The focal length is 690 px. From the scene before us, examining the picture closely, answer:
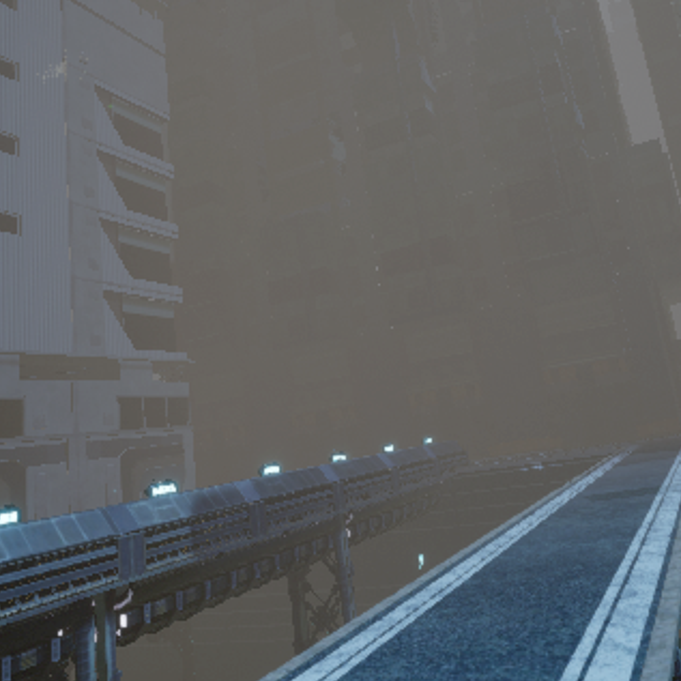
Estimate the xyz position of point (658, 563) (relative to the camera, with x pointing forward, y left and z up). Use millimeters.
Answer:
(11662, -5495, -3785)

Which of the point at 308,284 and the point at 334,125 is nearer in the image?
the point at 308,284

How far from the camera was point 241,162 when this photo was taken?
72.6 meters

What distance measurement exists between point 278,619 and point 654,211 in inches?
1658

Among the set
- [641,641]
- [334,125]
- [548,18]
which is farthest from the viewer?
[334,125]

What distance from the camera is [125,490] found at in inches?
2189

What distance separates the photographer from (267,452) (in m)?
68.1

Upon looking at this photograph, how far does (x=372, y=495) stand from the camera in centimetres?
3456

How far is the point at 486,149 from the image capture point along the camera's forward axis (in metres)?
59.2

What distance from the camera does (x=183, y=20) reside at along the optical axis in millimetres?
72998

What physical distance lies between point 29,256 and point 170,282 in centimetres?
1469

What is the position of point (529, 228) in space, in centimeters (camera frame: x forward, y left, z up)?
(5326, -1535, 912)

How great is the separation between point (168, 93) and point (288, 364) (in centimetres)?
3229

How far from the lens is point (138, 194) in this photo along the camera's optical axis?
62445 mm

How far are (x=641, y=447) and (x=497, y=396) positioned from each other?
18153 millimetres

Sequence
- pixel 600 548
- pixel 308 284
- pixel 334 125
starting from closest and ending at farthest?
pixel 600 548 < pixel 308 284 < pixel 334 125

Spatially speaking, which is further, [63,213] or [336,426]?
[336,426]

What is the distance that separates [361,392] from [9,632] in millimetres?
46530

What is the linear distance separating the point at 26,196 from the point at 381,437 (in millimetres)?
34072

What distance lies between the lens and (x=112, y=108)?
61.3 meters

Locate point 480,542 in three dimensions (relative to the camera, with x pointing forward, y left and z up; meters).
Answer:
(16.66, -3.42, -4.73)

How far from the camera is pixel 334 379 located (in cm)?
6510

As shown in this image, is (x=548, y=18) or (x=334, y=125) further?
(x=334, y=125)
